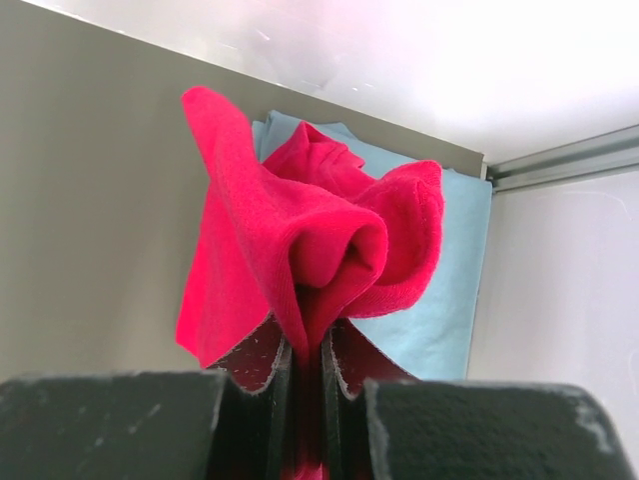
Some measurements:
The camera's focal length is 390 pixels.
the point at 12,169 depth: 11.7 inches
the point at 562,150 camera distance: 15.6 inches
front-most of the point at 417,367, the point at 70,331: the point at 70,331
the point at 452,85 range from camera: 12.7 inches
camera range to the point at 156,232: 13.1 inches
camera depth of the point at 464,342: 15.9 inches
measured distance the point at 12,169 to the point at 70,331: 5.2 inches
